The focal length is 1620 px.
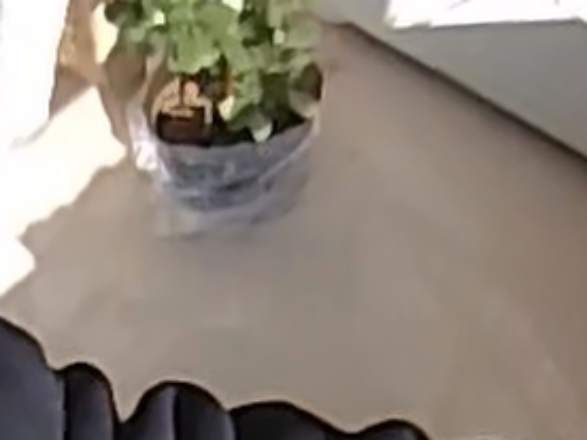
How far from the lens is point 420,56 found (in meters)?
1.829

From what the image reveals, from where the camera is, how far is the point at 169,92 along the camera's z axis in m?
1.716

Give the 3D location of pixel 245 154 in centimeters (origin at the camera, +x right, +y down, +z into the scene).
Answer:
(-4.8, -6.6, 163.2)

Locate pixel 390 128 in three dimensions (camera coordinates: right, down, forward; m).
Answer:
(0.107, -0.102, 1.835)

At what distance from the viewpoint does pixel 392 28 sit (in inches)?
72.41

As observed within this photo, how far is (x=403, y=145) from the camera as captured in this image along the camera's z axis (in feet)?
5.993

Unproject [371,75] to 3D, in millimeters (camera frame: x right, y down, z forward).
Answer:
(87, -164, 1854)

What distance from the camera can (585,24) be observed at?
5.421 feet

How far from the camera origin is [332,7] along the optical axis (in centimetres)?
187.5

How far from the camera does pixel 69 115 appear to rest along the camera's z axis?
1859 mm

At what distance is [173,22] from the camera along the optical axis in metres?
1.493

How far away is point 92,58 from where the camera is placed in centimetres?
178.2
